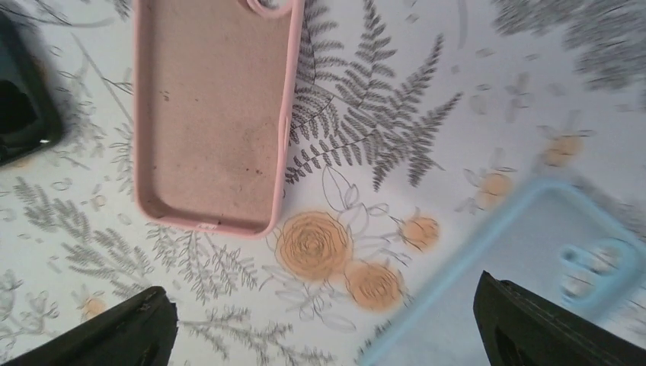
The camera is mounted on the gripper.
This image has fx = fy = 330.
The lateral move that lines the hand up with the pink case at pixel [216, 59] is 5.7 cm to the left.
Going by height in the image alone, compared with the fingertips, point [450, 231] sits higher.
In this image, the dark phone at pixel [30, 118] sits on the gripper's left.
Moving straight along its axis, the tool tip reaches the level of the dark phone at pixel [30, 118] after 8.5 cm.
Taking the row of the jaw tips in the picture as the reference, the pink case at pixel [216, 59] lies above it.
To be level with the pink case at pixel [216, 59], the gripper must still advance 9.6 cm.
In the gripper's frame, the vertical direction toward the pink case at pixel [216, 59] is up.
